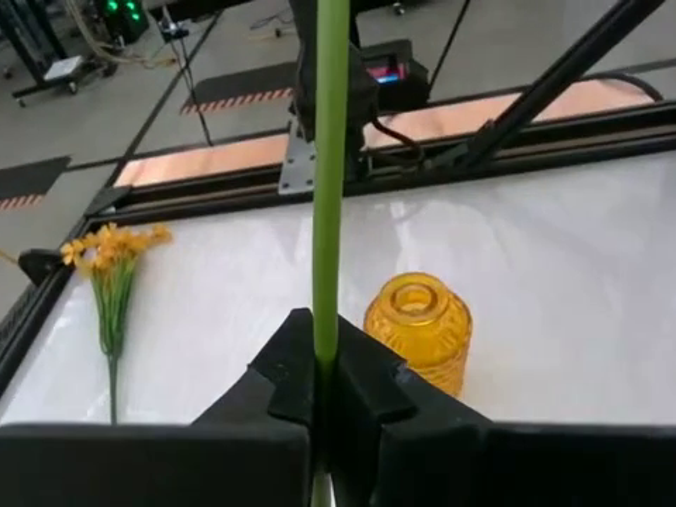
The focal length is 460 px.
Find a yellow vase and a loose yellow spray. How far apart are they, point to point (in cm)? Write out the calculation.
Yellow vase: pixel (417, 327), depth ≈ 29.0 cm
Loose yellow spray: pixel (110, 265), depth ≈ 54.7 cm
Offset across the image ≈ 28.7 cm
Depth offset = 54.7 − 29.0 = 25.7 cm
Distance = √(offset across the image² + depth offset²) = √(28.7² + 25.7²) = 38.5 cm
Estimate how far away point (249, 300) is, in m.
0.483
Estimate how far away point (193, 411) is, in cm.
40.6
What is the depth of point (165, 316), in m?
0.502
